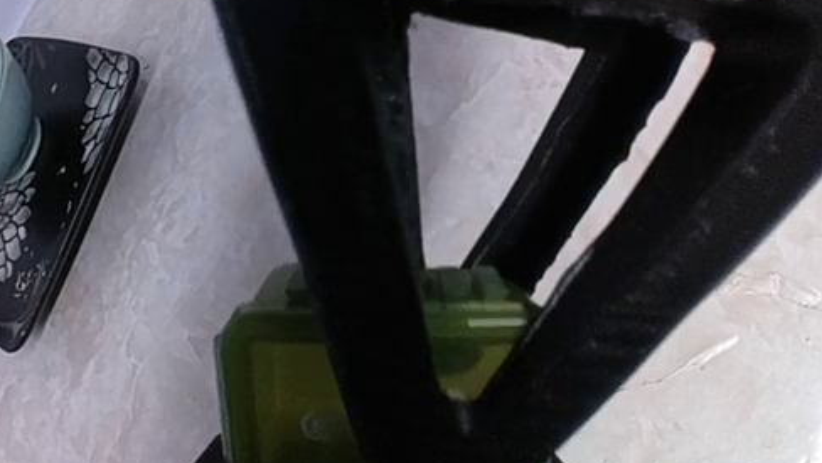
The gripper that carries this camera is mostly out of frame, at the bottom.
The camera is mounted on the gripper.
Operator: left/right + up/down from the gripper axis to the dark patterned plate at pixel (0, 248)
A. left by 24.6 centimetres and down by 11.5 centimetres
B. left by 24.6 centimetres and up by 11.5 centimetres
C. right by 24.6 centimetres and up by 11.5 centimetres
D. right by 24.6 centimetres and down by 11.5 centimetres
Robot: A
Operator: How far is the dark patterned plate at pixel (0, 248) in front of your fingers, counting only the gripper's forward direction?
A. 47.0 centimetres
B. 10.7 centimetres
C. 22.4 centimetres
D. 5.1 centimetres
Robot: C
